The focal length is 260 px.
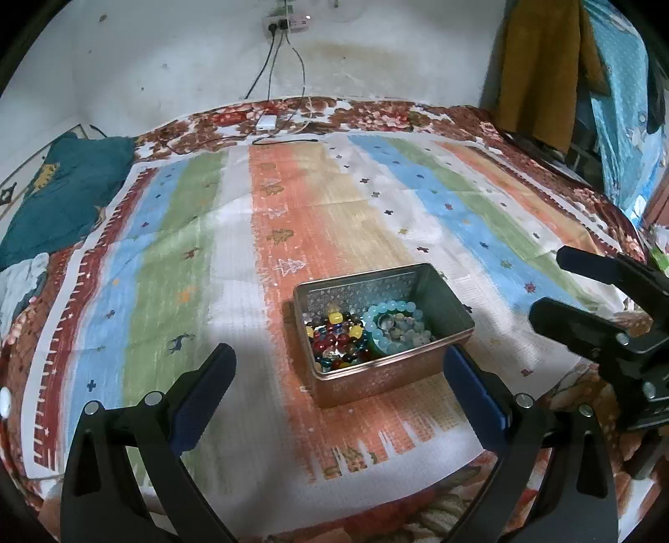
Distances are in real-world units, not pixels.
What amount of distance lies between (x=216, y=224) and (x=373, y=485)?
41.3cm

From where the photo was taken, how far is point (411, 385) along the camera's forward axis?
22.3 cm

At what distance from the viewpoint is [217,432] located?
0.172 meters

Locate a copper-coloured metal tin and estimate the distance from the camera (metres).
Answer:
(368,381), 0.186 metres

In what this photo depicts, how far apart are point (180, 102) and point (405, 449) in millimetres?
1259

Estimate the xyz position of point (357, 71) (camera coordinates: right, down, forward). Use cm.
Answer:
(8.1, -90.5, 86.9)

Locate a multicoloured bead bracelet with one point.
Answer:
[337, 336]

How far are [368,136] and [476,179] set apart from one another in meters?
0.378

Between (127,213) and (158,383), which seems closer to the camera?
(158,383)

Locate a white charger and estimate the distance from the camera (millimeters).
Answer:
(266, 122), 796 millimeters

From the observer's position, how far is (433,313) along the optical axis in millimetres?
254

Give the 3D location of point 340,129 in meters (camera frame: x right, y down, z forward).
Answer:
(0.003, -0.509, 0.793)

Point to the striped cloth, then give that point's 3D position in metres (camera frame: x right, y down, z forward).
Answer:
(175, 259), at (-0.244, -0.025, 0.326)

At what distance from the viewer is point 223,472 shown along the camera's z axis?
0.477ft

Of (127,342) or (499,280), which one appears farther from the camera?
(499,280)

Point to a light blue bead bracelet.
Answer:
(390, 325)

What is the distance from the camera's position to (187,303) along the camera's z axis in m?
0.274

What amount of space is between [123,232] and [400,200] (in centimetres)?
56.0

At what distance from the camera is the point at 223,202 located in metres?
0.434

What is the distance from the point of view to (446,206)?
0.466 meters

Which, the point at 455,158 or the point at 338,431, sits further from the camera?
the point at 455,158

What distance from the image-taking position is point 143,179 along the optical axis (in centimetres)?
53.5
